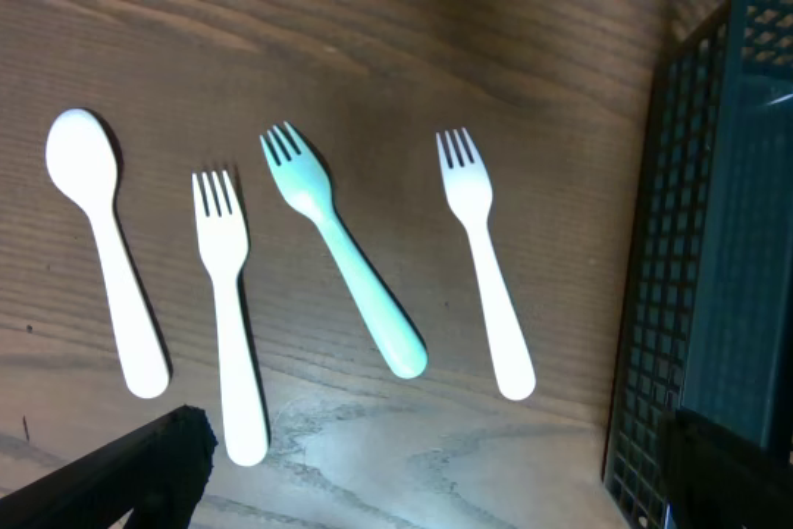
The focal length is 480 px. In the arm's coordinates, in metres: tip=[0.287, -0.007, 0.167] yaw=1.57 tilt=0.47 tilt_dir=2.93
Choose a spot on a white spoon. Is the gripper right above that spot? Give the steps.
White spoon: pixel (78, 153)
Spot straight below the gripper: (394, 327)
Error right in the image ~ -0.170 m
Error up in the image ~ 0.092 m
Image right, in the arm's axes = (cos(yaw), sin(yaw)) = (cos(1.57), sin(1.57)) = (0.001, 1.000)
Image up, in the arm's axes = (-sin(yaw), cos(yaw)) = (-1.000, 0.001)
Move = error right * image right + error up * image up = -0.170 * (0.001, 1.000) + 0.092 * (-1.000, 0.001) = (-0.092, -0.170) m
Target = tip + move = (0.287, -0.007) + (-0.092, -0.170) = (0.195, -0.177) m
Length of the move = sqrt((-0.092)**2 + (-0.170)**2) = 0.193 m
Lined up (within 0.02 m)? 0.193 >= 0.02, so no
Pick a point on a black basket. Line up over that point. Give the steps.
Black basket: pixel (757, 338)
Spot straight below the gripper: (394, 327)
Error right in the image ~ 0.220 m
Error up in the image ~ -0.007 m
Image right, in the arm's axes = (cos(yaw), sin(yaw)) = (cos(1.57), sin(1.57)) = (0.001, 1.000)
Image up, in the arm's axes = (-sin(yaw), cos(yaw)) = (-1.000, 0.001)
Move = error right * image right + error up * image up = 0.220 * (0.001, 1.000) + (-0.007) * (-1.000, 0.001) = (0.007, 0.220) m
Target = tip + move = (0.287, -0.007) + (0.007, 0.220) = (0.294, 0.213) m
Length of the move = sqrt(0.007**2 + 0.220**2) = 0.220 m
Lined up before the move (within 0.02 m)? 0.220 >= 0.02, so no
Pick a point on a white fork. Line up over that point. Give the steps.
White fork: pixel (222, 240)
Spot straight below the gripper: (394, 327)
Error right in the image ~ -0.095 m
Error up in the image ~ 0.047 m
Image right, in the arm's axes = (cos(yaw), sin(yaw)) = (cos(1.57), sin(1.57)) = (0.001, 1.000)
Image up, in the arm's axes = (-sin(yaw), cos(yaw)) = (-1.000, 0.001)
Move = error right * image right + error up * image up = -0.095 * (0.001, 1.000) + 0.047 * (-1.000, 0.001) = (-0.047, -0.095) m
Target = tip + move = (0.287, -0.007) + (-0.047, -0.095) = (0.240, -0.102) m
Length of the move = sqrt((-0.047)**2 + (-0.095)**2) = 0.106 m
Lined up before the move (within 0.02 m)? 0.106 >= 0.02, so no
